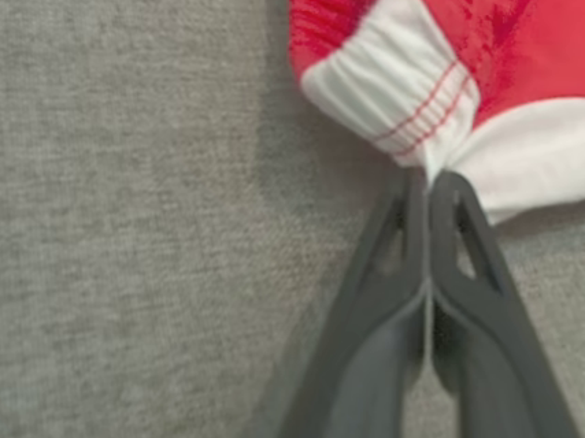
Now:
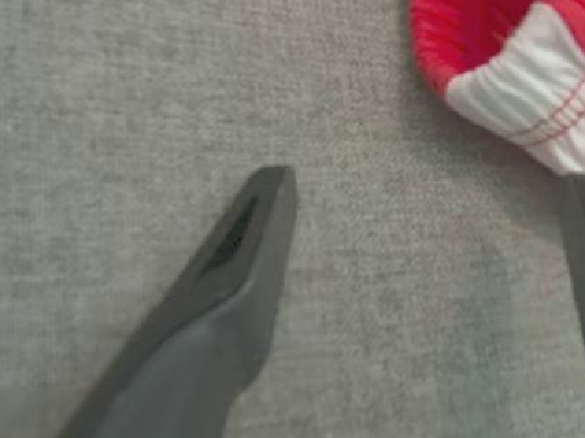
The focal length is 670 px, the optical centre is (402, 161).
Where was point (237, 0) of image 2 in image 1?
[194, 240]
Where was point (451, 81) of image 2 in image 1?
moved
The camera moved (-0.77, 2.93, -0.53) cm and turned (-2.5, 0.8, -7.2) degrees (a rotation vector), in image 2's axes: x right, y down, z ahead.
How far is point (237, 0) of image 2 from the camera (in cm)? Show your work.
Same point in image 1: (194, 240)
Lens distortion: small
Corrected for the turn = (194, 240) rotated by (2.5, -0.8, 7.2) degrees = (178, 184)
Shift in y = 184 - 0 = 184 px
Pixels from centre = 184 - 161 = 23 px
Depth = (focal length × move down - pixels from centre × move ahead) / shift = (670 × 2.93 - 23 × (-0.53)) / 184 = (1963.1 - (-12.19)) / 184 = 1975.29 / 184 = 10.7 cm
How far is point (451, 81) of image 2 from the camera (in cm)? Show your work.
Same point in image 1: it moved, so can't triangulate
Depth ≈ 10.6 cm
